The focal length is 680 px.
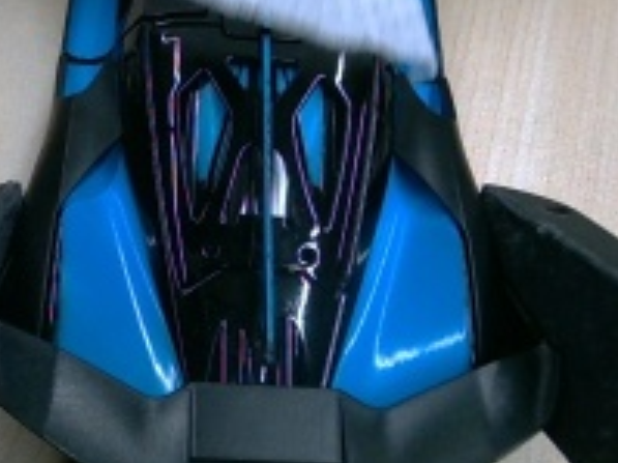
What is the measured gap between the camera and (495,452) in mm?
74

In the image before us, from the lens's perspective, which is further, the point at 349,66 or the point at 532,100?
the point at 532,100

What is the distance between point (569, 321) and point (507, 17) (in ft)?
0.31

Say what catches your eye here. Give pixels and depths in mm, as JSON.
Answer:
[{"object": "blue toy car", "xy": [262, 231], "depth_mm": 77}]

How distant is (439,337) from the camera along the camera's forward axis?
7.8 cm

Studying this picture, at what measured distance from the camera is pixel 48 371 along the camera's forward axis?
6.7 cm

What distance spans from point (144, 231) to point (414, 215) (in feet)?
0.10

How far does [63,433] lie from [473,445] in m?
0.04

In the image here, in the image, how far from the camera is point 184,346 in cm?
7.3

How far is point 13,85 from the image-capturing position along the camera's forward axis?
0.12 meters

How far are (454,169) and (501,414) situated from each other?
2.9cm

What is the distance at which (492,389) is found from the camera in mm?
75

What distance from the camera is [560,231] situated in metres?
0.08

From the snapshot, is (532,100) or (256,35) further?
(532,100)

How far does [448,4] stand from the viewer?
0.15 m

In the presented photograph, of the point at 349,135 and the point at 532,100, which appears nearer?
the point at 349,135

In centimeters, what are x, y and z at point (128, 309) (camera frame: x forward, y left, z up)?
(7.2, 2.0, -0.9)

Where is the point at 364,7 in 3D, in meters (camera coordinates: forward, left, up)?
(0.088, -0.007, 0.029)
